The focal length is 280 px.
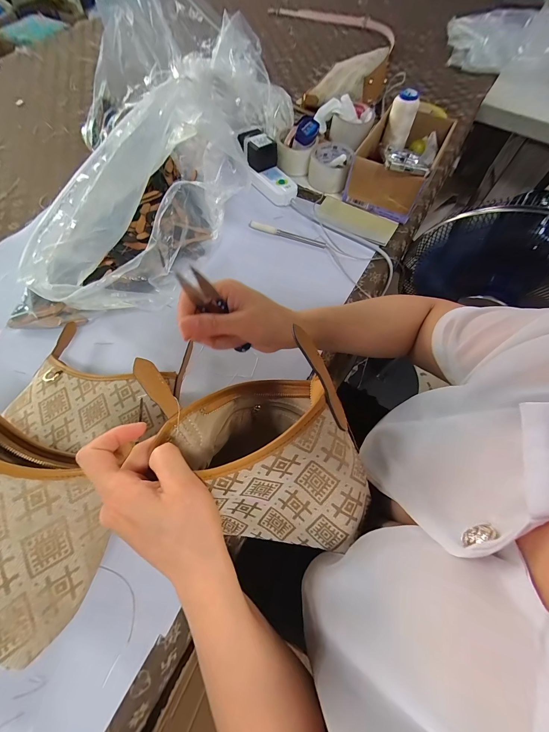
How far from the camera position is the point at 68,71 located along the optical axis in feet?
2.534

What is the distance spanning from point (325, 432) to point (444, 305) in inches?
11.06

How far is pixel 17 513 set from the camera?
0.713 feet

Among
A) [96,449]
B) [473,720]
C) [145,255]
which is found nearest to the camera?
[473,720]

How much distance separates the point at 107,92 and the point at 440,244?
747mm

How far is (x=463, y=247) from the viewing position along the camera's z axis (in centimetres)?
51.5

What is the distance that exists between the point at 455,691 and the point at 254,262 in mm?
534

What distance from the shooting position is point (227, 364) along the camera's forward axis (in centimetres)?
41.5

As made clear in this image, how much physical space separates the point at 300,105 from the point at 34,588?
3.308 ft

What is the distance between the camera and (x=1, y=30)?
4.589ft

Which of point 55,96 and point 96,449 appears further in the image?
point 55,96

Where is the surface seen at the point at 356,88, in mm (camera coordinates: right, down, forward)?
(184, -622, 636)

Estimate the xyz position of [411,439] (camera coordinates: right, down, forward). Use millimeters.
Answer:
(130, 70, 269)

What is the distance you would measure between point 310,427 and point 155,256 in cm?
38.3

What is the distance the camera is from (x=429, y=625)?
16.9cm

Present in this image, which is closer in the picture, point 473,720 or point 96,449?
point 473,720

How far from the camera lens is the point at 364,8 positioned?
112.2 centimetres

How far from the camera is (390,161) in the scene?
0.468m

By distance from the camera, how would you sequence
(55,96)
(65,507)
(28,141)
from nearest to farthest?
(65,507) → (28,141) → (55,96)

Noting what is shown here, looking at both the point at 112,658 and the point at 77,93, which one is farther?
the point at 77,93

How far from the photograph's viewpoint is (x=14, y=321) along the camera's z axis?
0.428m

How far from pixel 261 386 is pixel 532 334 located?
24.0cm

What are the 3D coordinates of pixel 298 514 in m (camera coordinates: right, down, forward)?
(0.022, 0.134, 0.256)
